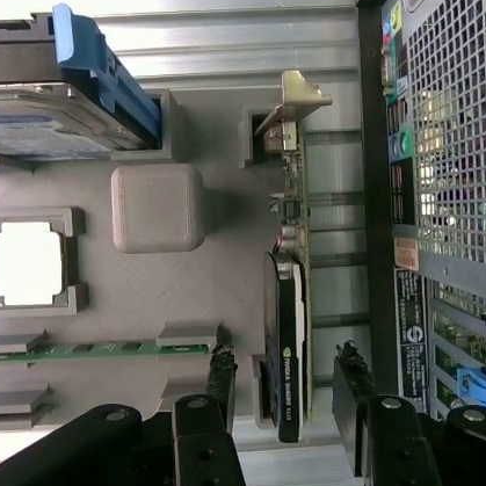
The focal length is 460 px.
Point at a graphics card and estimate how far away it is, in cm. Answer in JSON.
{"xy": [290, 292], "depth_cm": 21.4}
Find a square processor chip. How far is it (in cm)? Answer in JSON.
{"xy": [23, 267], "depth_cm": 26.9}
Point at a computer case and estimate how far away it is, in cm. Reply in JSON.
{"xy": [474, 120], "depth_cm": 17.4}
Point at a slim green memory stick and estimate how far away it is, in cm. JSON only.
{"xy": [92, 350], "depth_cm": 27.0}
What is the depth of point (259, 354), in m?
0.29
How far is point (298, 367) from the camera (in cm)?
21.7
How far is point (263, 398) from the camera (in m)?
0.26
